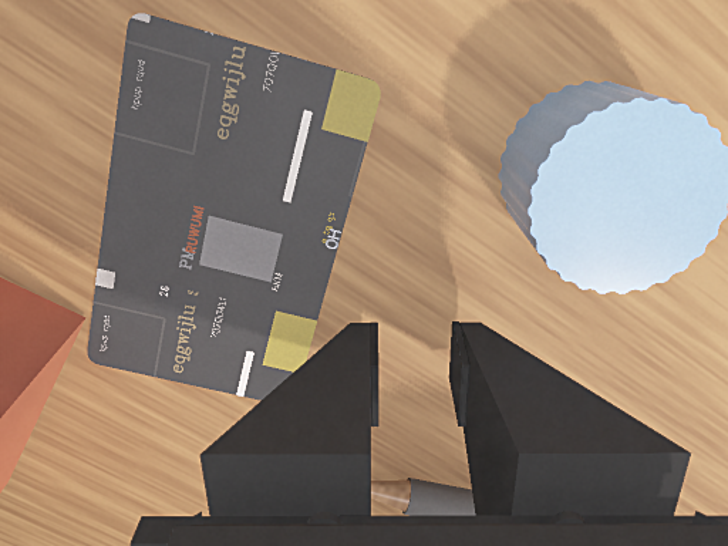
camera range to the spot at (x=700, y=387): 16.7 cm
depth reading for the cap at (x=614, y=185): 11.7 cm
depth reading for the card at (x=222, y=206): 14.4 cm
